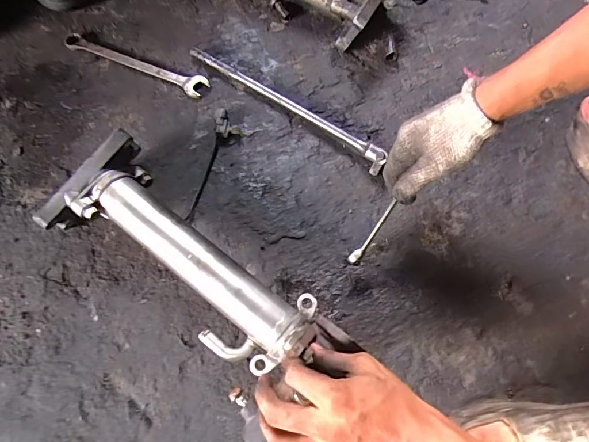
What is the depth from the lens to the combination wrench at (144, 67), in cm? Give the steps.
Opposite edges: (65, 38), (208, 87)
Real span parallel to the image plane: about 23.8 cm
Apparent span = sqrt((208 - 65)^2 + (87 - 38)^2) = 151 px
Focal length: about 390 px
Depth = focal length * real span / apparent span = 390 * 23.8 / 151 = 61.5 cm
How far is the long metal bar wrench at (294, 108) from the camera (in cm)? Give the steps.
Opposite edges: (193, 47), (381, 172)
Real span parallel to the image plane: about 33.2 cm
Apparent span = sqrt((381 - 193)^2 + (172 - 47)^2) = 226 px
Depth = focal length * real span / apparent span = 390 * 33.2 / 226 = 57.3 cm
